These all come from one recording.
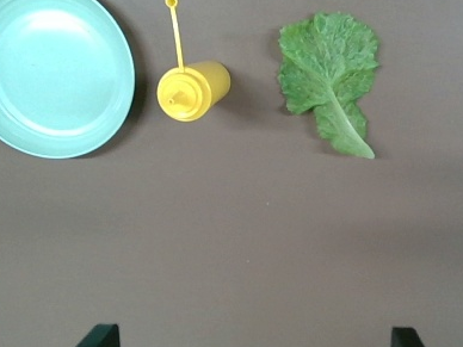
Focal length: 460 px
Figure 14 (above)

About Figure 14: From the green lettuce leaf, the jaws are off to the left as seen in the photo.
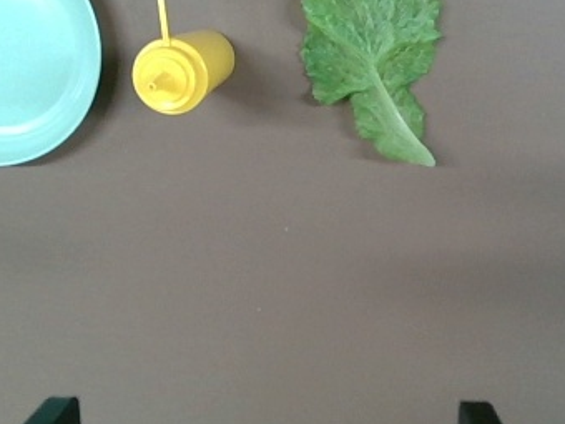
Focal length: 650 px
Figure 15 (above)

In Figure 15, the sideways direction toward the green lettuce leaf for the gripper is right.
